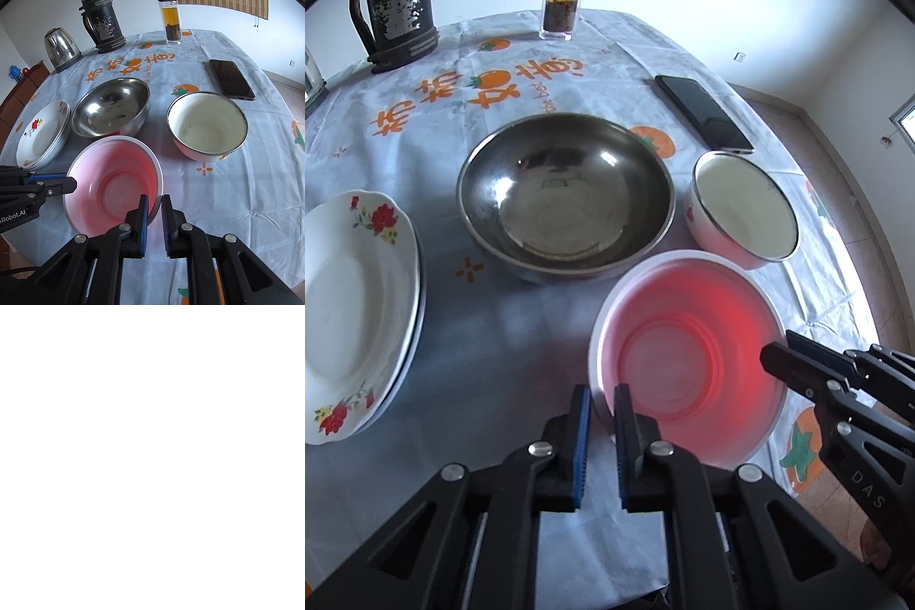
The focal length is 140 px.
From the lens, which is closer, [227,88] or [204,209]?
[204,209]

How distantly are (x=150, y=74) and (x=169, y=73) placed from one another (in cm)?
4.7

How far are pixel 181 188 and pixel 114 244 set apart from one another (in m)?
0.132

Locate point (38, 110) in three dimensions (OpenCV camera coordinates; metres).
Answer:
(-0.416, -0.163, 0.388)

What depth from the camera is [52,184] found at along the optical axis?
0.114 meters

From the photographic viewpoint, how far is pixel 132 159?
6.67 inches

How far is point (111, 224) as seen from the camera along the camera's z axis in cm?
15.4

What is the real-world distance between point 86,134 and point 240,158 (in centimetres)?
23.2

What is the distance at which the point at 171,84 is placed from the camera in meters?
0.286

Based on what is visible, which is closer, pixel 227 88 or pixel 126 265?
pixel 126 265

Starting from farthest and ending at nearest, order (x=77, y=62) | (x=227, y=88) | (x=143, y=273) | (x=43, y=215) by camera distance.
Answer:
(x=77, y=62)
(x=227, y=88)
(x=43, y=215)
(x=143, y=273)

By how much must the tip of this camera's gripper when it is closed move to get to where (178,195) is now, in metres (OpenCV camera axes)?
(0.032, 0.011, 0.049)

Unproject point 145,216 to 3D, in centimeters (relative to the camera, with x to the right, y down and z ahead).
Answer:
(-0.5, 4.3, 9.0)

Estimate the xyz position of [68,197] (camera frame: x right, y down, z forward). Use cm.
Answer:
(-9.6, 5.0, 13.7)

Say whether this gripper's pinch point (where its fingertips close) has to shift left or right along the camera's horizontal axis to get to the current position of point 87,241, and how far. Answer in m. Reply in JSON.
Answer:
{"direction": "left", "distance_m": 0.038}

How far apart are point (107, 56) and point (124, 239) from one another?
0.597 m

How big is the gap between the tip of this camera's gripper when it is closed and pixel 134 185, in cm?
5.9

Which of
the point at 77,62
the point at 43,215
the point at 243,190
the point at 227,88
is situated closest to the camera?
the point at 243,190

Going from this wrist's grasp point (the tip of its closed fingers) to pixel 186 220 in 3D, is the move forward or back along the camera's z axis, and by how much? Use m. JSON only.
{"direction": "forward", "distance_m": 0.032}

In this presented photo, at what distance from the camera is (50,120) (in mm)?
286

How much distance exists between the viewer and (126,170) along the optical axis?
183 mm

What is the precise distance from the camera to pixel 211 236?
7.1 cm

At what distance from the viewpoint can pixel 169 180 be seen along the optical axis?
0.188m

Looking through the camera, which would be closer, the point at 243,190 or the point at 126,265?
the point at 126,265

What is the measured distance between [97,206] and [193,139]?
0.167 meters

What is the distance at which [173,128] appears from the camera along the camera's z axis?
0.636 feet

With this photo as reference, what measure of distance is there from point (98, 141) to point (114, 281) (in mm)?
144
